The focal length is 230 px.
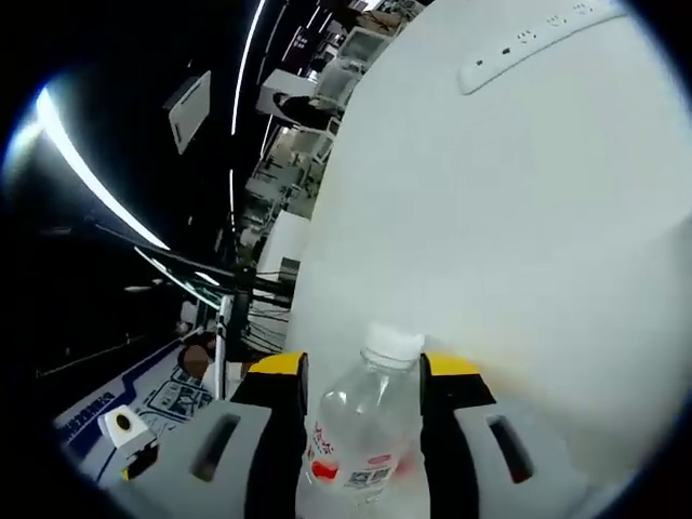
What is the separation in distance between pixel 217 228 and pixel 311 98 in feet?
11.929

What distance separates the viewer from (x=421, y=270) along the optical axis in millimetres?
160

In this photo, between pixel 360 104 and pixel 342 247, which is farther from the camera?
pixel 360 104

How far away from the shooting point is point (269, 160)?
4609 mm

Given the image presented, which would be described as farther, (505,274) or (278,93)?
(278,93)

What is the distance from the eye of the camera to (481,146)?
132 mm

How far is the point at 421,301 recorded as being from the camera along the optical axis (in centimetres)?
15.0

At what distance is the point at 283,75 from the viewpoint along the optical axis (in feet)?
12.789

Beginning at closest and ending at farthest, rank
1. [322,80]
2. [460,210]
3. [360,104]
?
1. [460,210]
2. [360,104]
3. [322,80]

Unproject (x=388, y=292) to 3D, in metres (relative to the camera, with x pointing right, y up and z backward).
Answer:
(0.025, -0.033, -0.187)

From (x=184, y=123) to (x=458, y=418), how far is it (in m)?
3.560

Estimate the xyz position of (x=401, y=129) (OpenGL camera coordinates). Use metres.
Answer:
(0.054, 0.154, -0.252)

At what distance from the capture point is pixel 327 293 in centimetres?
31.5

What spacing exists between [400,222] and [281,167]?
5116 millimetres

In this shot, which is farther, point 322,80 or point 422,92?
point 322,80

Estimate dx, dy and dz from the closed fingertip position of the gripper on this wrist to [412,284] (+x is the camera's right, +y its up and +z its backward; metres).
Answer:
(0.028, 0.031, -0.037)

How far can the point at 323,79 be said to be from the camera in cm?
201.2

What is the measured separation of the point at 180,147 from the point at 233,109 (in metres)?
2.195

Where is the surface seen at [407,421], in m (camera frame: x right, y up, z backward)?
(0.027, -0.095, -0.100)

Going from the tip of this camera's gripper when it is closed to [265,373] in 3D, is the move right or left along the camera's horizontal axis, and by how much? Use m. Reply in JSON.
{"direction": "left", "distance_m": 0.050}

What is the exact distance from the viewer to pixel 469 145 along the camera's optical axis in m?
0.143

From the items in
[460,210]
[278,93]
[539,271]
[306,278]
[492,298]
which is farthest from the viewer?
[278,93]

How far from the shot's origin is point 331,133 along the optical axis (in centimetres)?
251.9

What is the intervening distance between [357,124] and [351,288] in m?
0.387

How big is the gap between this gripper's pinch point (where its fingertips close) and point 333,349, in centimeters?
13.8

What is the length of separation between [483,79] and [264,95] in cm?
574.3

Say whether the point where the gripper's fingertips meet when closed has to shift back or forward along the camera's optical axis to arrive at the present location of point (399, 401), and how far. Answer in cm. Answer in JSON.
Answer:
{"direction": "back", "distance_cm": 2.3}
